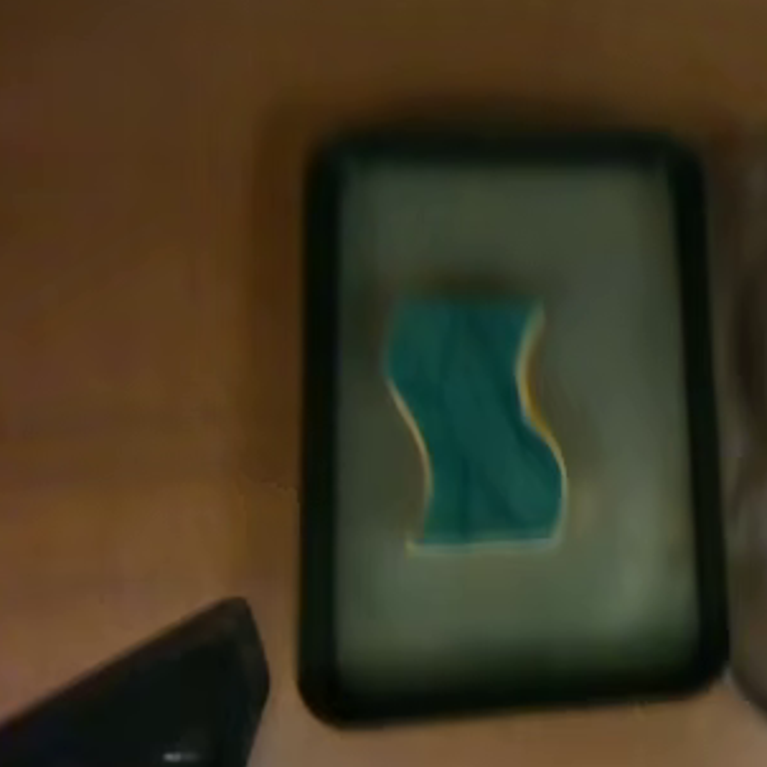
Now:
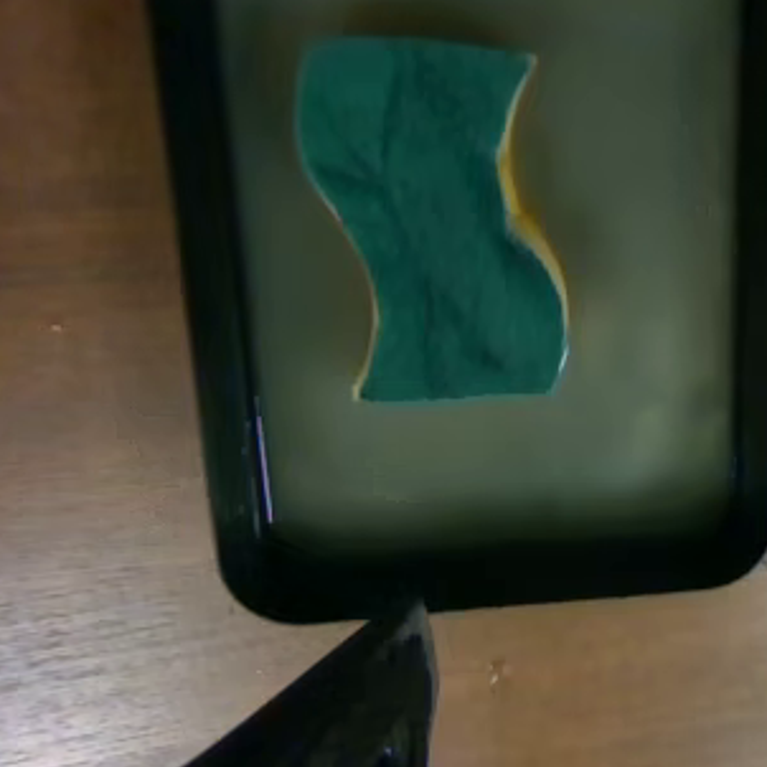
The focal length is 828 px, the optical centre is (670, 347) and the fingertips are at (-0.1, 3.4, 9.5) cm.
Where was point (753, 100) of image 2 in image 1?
[691, 335]
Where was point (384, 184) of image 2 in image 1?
[441, 396]
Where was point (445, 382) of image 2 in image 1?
[474, 528]
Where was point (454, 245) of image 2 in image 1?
[487, 434]
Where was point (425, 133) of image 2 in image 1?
[470, 362]
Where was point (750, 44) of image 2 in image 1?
[686, 298]
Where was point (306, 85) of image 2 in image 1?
[392, 335]
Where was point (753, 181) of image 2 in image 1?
[696, 389]
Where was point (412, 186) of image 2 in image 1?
[460, 397]
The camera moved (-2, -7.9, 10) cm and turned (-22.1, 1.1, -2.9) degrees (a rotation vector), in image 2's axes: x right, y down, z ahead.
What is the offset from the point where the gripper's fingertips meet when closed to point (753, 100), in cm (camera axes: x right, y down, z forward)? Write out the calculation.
Match in image 1: (691, 335)
Lens distortion: small
With the camera's turn undone = (691, 335) rotated by (22.1, -1.1, 2.9) degrees = (685, -2)
Disparity in y = -2 - 100 = -102 px
Pixels from centre = -2 - 347 = -349 px
Depth = (focal length * move down - pixels from centre * move ahead) / disparity = (828 * (-7.9) - (-349) * 10) / (-102) = (-6541.2 - (-3490)) / (-102) = -3051.2 / (-102) = 29.9 cm
Right of the camera = (x - centre x) * depth / focal length = (753 - 670) * 29.9 / 828 = 3.0 cm
Down from the camera = (y - centre y) * depth / focal length = (100 - 347) * 29.9 / 828 = -8.9 cm
Offset = (right, down, depth) - fingertips = (3.0, -8.9, 29.9) - (-0.1, 3.4, 9.5) = (3.1, -12.3, 20.4) cm
Between the fingers? no
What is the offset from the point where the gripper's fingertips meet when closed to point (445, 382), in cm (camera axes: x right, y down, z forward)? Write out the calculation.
Match in image 1: (474, 528)
Lens distortion: small
With the camera's turn undone = (474, 528) rotated by (22.1, -1.1, 2.9) degrees = (458, 194)
Disparity in y = 194 - 382 = -188 px
Pixels from centre = 194 - 347 = -153 px
Depth = (focal length * move down - pixels from centre * move ahead) / disparity = (828 * (-7.9) - (-153) * 10) / (-188) = (-6541.2 - (-1530)) / (-188) = -5011.2 / (-188) = 26.7 cm
Right of the camera = (x - centre x) * depth / focal length = (445 - 670) * 26.7 / 828 = -7.3 cm
Down from the camera = (y - centre y) * depth / focal length = (382 - 347) * 26.7 / 828 = 1.1 cm
Offset = (right, down, depth) - fingertips = (-7.3, 1.1, 26.7) - (-0.1, 3.4, 9.5) = (-7.2, -2.3, 17.2) cm
Between the fingers? no
